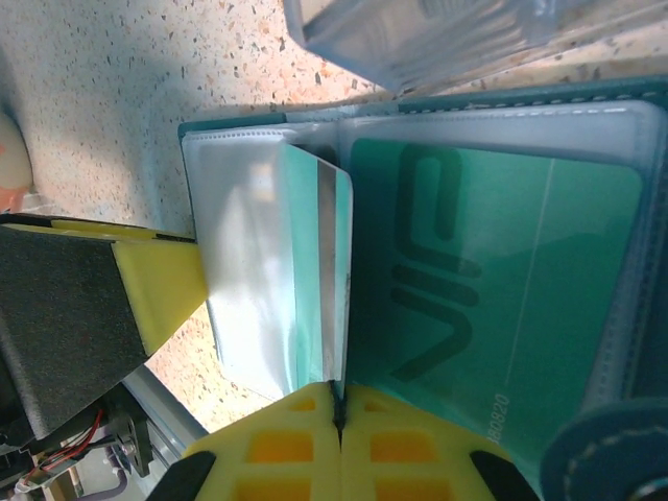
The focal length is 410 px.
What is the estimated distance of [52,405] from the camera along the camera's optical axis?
0.363ft

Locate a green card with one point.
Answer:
(318,262)

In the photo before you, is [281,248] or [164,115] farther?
[164,115]

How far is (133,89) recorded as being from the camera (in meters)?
0.187

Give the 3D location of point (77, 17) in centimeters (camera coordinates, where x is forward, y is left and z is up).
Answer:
(21.1, 13.5, 12.4)

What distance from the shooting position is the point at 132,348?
11.9cm

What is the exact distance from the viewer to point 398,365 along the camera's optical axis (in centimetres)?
10.9

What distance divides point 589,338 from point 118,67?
0.218m

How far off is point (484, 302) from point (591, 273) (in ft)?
0.070

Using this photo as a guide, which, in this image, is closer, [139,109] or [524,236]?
[524,236]

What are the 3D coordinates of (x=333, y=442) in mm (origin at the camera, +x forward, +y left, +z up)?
(65, 0, -30)

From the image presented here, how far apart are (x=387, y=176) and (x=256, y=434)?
0.062m

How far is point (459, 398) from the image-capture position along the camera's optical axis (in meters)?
0.097

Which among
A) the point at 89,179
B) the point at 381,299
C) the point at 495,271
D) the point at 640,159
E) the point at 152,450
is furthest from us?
the point at 152,450

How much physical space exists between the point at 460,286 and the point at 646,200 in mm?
37

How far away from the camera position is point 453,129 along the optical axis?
0.275 feet

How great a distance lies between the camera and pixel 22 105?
341mm

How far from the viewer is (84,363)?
114 millimetres
